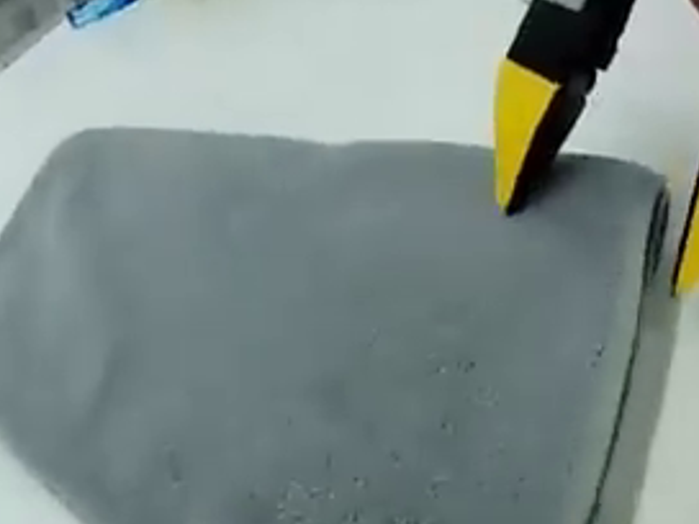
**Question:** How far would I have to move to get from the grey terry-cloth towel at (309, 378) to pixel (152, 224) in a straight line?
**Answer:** 12.2 centimeters.

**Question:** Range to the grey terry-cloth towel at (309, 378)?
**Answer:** 16.2 centimeters.

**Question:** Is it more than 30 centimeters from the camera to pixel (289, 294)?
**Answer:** Nope.

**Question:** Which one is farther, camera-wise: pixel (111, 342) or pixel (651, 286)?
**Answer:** Pixel (111, 342).

